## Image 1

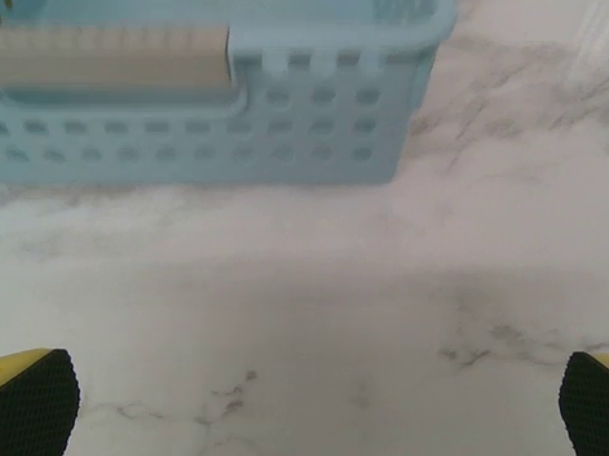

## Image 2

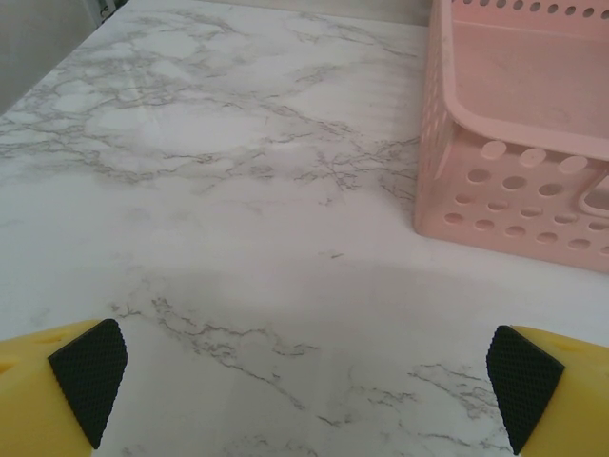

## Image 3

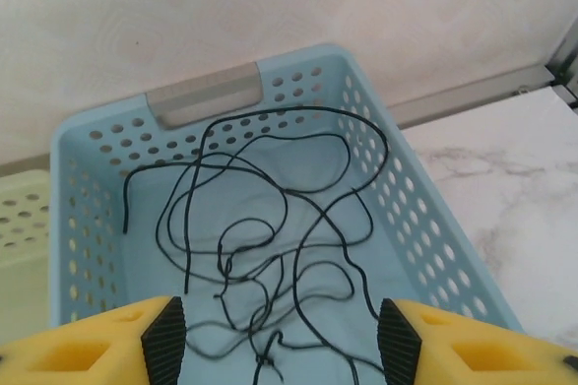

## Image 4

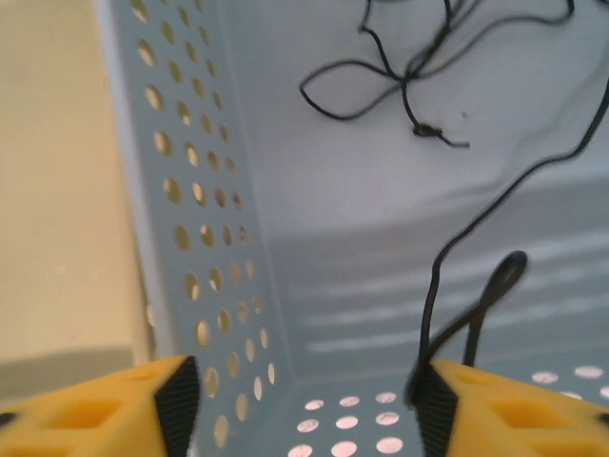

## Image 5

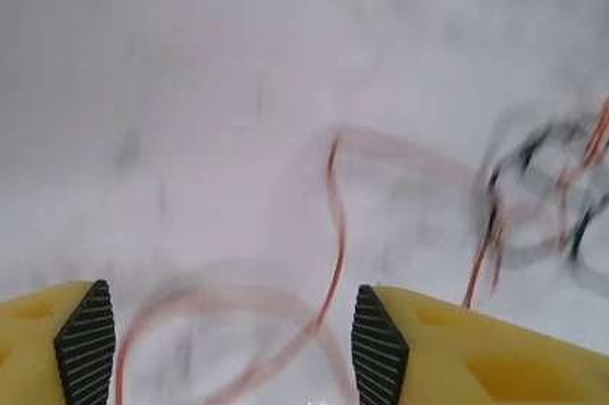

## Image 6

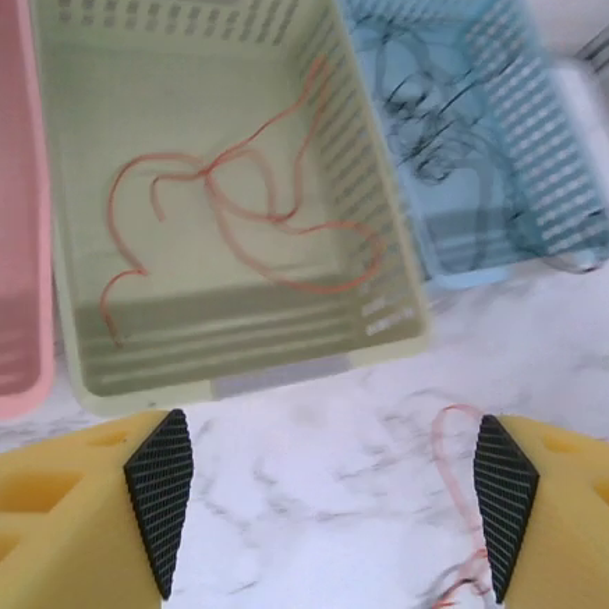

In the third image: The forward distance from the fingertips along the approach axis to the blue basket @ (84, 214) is 0.136 meters.
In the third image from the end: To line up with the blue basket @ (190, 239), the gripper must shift left.
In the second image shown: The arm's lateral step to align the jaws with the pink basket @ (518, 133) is 0.074 meters to the right.
